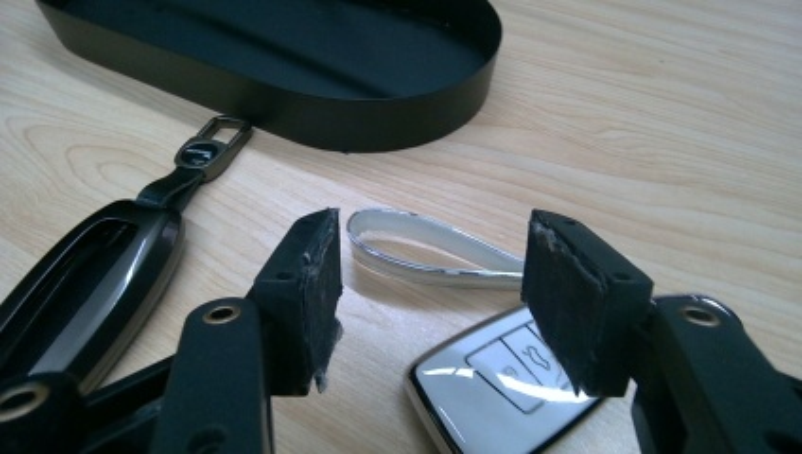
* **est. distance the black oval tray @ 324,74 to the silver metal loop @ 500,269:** 155 mm
